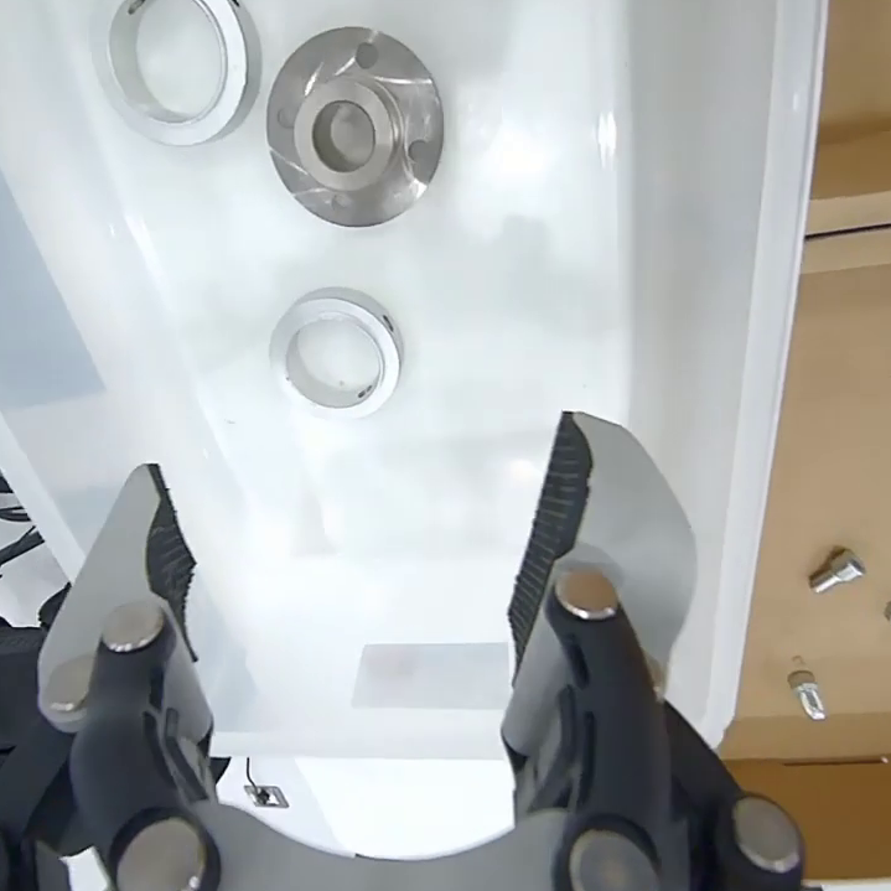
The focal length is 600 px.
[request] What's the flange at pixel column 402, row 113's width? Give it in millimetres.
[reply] Roughly 55 mm.
